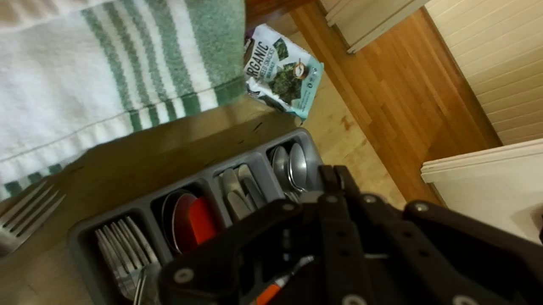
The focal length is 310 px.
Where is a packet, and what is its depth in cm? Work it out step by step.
Position in the image: (284, 72)
Edges: (263, 101), (295, 43)
Span in the image = sqrt((295 - 263)^2 + (101 - 43)^2) = 66 px
True span ≈ 8.4 cm
Depth = focal length * true span / span in the image = 310 * 8.4 / 66 = 39.5 cm
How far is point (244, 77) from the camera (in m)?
0.230
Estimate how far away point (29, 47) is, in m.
0.141
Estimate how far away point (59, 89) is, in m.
0.155
